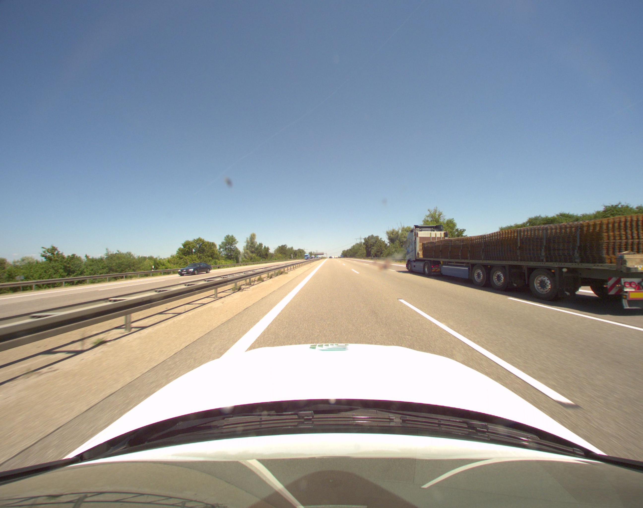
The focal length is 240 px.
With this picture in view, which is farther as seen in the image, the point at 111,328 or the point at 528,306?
the point at 528,306

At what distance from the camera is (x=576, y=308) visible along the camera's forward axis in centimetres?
655

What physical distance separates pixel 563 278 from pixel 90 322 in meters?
11.5

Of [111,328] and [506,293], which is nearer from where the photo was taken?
[111,328]

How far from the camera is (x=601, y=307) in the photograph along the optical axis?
6549 millimetres

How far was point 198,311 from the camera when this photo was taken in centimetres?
689

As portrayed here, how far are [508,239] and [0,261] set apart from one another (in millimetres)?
35537

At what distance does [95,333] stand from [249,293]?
5.24m

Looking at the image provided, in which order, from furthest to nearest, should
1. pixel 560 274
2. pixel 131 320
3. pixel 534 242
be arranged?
1. pixel 534 242
2. pixel 560 274
3. pixel 131 320

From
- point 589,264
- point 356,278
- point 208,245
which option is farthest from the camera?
point 208,245

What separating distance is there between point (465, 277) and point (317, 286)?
758 centimetres

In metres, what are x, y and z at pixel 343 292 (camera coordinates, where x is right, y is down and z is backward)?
(0.69, 1.59, -9.62)

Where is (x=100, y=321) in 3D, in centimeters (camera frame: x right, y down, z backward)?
(-390, 118, -416)

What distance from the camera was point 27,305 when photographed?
10.1m

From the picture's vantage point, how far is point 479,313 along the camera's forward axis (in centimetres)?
608

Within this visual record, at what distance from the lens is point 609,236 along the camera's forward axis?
19.9 feet

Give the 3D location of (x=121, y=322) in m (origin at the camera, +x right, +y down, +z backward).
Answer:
(-5.04, 1.71, -5.93)

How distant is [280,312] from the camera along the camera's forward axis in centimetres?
641

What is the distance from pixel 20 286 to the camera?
57.0ft

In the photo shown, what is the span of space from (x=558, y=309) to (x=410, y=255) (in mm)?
14514

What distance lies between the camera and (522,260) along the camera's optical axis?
878 cm

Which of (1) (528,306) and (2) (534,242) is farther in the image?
(2) (534,242)

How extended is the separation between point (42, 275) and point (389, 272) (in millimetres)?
29142
